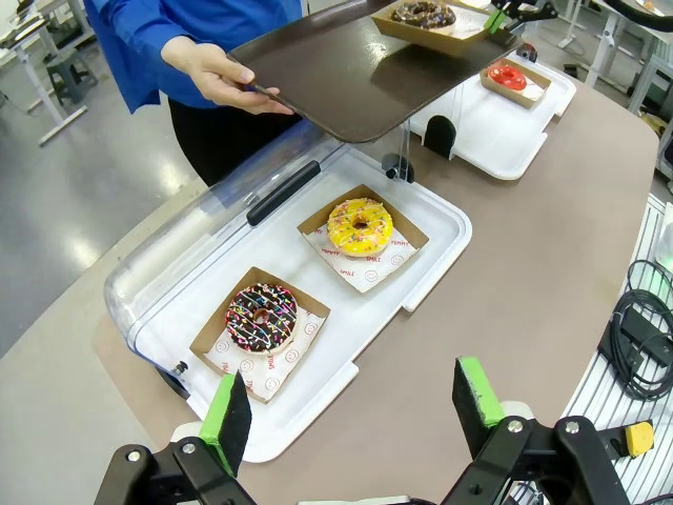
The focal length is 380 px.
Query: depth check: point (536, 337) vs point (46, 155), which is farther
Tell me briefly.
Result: Point (46, 155), I'd say.
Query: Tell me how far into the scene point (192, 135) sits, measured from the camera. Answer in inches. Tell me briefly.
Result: Depth: 32.8 inches.
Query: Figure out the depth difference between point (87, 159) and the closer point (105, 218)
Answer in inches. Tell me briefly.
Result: Something like 10.7 inches.
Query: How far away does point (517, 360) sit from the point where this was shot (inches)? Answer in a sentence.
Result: It's 18.0 inches away.
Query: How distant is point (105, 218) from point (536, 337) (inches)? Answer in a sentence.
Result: I get 80.2 inches.
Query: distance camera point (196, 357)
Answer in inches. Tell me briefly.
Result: Somewhere near 18.2 inches.
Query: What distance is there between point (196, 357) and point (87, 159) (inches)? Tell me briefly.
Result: 89.9 inches
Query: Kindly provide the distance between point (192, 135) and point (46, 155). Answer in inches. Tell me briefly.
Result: 89.0 inches
